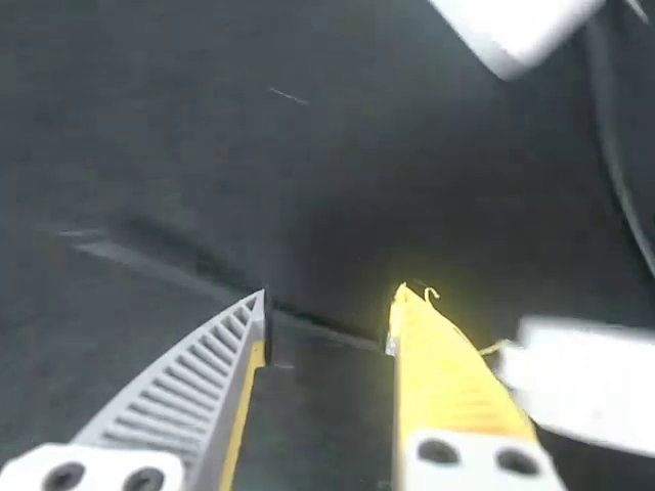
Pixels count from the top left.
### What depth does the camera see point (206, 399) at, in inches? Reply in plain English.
Point (206, 399) lies at roughly 3.4in from the camera.

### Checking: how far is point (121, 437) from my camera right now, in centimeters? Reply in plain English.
Point (121, 437) is at a depth of 7.7cm.

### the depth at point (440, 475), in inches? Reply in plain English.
The depth of point (440, 475) is 2.7in.

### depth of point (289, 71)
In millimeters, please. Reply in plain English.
Point (289, 71) lies at roughly 133mm from the camera.

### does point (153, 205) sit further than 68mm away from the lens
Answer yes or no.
Yes.

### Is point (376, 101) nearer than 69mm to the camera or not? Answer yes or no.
No.

